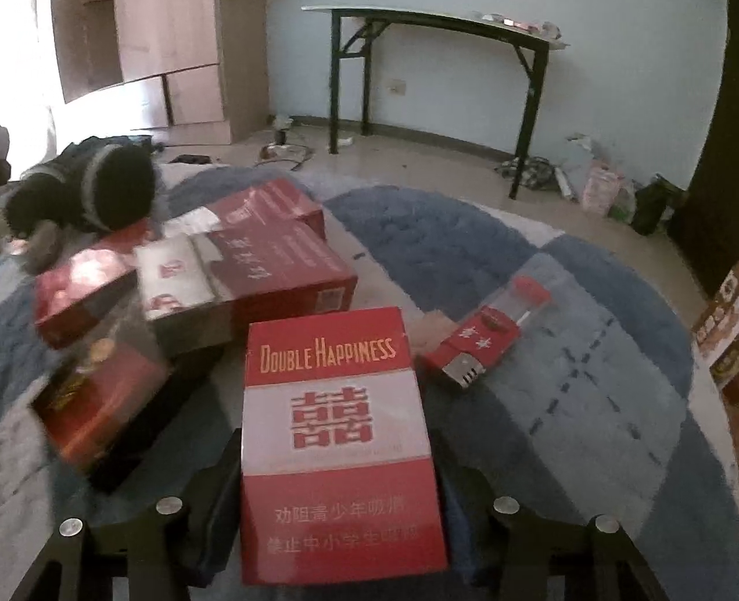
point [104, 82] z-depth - 1.462m
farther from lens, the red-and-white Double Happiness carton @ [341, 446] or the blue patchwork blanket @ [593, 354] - the blue patchwork blanket
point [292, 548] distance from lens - 0.070m
